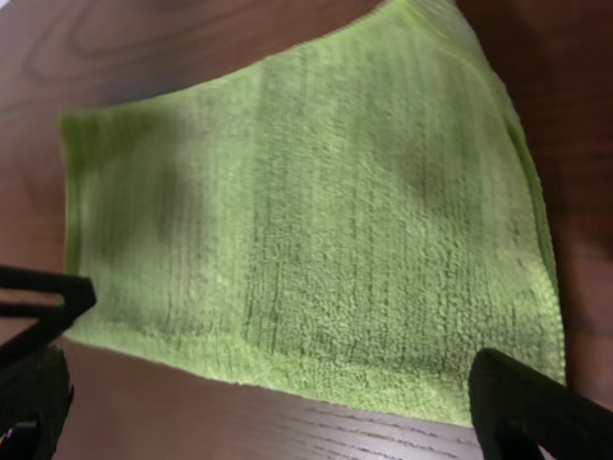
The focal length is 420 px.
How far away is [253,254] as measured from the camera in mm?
210

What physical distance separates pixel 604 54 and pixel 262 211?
14.6cm

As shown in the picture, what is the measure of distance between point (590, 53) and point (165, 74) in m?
0.23

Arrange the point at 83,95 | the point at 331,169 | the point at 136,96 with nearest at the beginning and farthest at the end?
the point at 331,169
the point at 136,96
the point at 83,95

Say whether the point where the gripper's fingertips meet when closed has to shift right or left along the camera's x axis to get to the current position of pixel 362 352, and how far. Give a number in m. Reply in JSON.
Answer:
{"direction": "right", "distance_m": 0.033}

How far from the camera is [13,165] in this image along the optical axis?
379 millimetres

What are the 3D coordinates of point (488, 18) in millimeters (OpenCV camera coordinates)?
(70, -82, 167)

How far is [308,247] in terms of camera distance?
19.5 centimetres

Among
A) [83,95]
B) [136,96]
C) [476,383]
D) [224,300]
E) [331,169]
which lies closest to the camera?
[476,383]

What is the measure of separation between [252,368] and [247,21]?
0.19 metres

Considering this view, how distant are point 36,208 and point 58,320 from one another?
0.697 feet

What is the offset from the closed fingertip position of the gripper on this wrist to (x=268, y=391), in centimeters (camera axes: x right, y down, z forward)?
(-0.9, 4.6, 11.1)

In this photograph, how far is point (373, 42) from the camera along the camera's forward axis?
0.619 ft

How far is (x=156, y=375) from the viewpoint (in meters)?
0.25

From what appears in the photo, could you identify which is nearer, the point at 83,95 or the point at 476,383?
the point at 476,383

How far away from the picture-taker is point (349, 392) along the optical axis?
0.18 metres

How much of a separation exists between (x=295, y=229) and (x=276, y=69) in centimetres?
8.6

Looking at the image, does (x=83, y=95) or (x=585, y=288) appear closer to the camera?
(x=585, y=288)

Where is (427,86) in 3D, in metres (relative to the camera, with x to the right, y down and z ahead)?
(0.049, -0.059, 0.175)

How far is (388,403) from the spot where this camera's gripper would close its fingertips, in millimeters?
91

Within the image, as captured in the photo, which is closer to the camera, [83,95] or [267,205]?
[267,205]

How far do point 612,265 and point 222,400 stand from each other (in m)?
0.18

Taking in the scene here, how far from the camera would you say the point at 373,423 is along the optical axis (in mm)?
178

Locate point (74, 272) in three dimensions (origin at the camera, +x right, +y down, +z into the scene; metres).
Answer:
(-0.178, 0.033, 0.300)

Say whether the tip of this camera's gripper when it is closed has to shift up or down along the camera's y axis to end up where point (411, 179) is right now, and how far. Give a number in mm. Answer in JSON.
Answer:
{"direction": "up", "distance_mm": 55}

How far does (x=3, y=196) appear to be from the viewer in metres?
0.39

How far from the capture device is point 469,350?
0.16 meters
